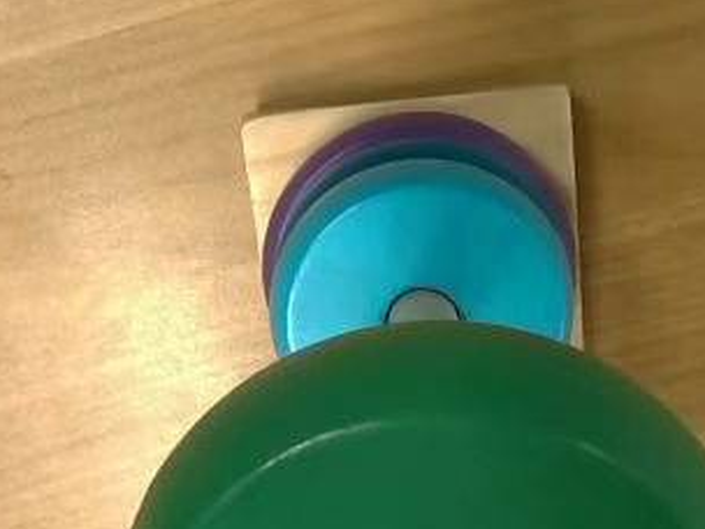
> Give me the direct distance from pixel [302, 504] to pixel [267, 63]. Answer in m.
0.193 m
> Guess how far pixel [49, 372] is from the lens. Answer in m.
0.272 m
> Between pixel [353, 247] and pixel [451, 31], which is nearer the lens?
pixel [353, 247]
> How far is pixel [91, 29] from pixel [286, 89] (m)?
0.053 m
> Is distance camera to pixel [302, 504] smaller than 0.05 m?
no
